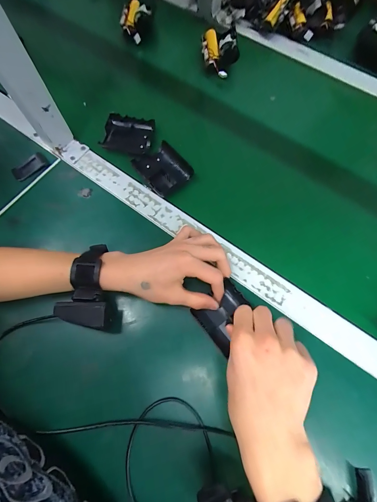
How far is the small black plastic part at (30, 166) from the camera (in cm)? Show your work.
Edge pixels: (14, 177), (45, 157)
Actual size ≈ 6.0 cm
Size in the image = sqrt((45 - 14)^2 + (177 - 157)^2) = 37 px
Focal length ≈ 250 px
Distance = focal length * actual size / size in the image = 250 * 6.0 / 37 = 40.5 cm
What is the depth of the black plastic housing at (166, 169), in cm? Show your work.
Edge pixels: (144, 154), (172, 193)
Actual size ≈ 7.6 cm
Size in the image = sqrt((172 - 144)^2 + (193 - 154)^2) = 48 px
Distance = focal length * actual size / size in the image = 250 * 7.6 / 48 = 39.6 cm
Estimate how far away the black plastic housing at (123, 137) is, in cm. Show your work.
Edge pixels: (105, 130), (153, 139)
Actual size ≈ 8.3 cm
Size in the image = sqrt((153 - 105)^2 + (139 - 130)^2) = 49 px
Distance = focal length * actual size / size in the image = 250 * 8.3 / 49 = 42.3 cm
